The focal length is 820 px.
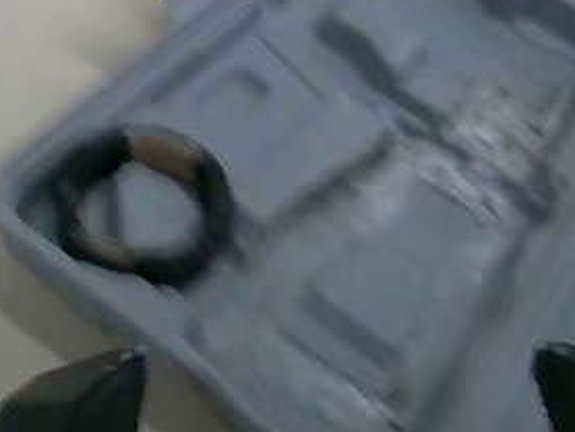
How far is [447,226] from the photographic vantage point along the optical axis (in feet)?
0.722

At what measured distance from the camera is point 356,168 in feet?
0.731

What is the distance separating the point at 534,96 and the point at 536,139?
0.063 ft

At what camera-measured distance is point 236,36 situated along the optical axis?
238mm

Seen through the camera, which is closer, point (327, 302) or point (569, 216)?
point (327, 302)

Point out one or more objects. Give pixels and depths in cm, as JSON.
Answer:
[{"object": "tape roll", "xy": [143, 201], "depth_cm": 19.9}]

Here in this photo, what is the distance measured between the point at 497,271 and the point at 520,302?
0.051 ft

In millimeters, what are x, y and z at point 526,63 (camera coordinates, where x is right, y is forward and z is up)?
(76, 268, 49)

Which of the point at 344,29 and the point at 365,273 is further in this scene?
the point at 344,29

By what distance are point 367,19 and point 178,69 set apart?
0.199 feet

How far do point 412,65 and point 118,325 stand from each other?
4.78 inches

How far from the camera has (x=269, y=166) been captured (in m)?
0.214

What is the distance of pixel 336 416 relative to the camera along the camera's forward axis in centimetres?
18.0

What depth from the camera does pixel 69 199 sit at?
0.630 ft

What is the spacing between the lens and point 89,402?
3.19 inches

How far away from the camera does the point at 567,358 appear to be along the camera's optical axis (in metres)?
0.090

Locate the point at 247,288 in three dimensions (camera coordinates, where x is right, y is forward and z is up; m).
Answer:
(-0.010, 0.195, -0.018)

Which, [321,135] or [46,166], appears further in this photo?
[321,135]
